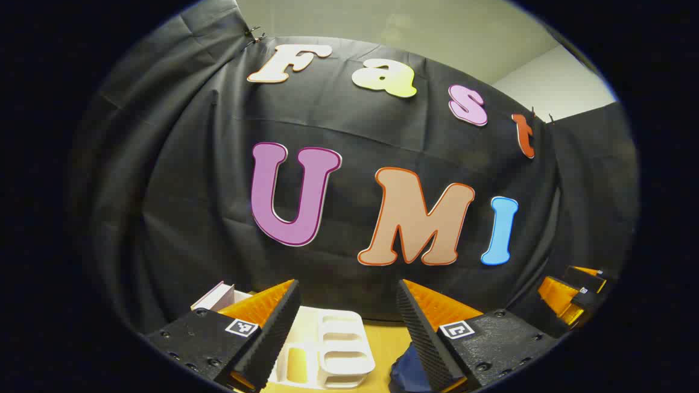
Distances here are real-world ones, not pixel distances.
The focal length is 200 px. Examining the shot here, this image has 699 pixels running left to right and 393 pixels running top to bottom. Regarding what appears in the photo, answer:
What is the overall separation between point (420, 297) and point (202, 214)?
0.69m

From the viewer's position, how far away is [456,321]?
0.07 meters

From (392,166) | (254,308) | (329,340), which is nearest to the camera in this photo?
(254,308)

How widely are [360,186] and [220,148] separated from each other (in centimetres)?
48.1

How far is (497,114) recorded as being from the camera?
20.49 inches

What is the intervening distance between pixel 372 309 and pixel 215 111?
3.111 ft

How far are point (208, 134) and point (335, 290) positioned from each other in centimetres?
72.1

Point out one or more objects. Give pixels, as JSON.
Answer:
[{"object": "white bookshelf", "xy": [328, 355]}, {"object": "schoolbag", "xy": [409, 376]}]

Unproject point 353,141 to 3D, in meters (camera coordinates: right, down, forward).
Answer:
(0.011, -0.172, 0.515)

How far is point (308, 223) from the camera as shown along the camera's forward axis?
0.47 meters

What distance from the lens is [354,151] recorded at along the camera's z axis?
0.51 meters

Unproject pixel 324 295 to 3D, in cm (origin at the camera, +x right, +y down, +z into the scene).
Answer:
(-7.9, 35.6, 53.3)

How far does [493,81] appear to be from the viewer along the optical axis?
1.801ft

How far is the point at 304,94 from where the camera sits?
53.1cm

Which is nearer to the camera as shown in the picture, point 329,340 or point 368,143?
point 329,340

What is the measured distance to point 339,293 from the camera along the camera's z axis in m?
0.53

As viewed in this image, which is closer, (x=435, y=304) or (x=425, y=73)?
(x=435, y=304)

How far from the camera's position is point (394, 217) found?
19.45 inches
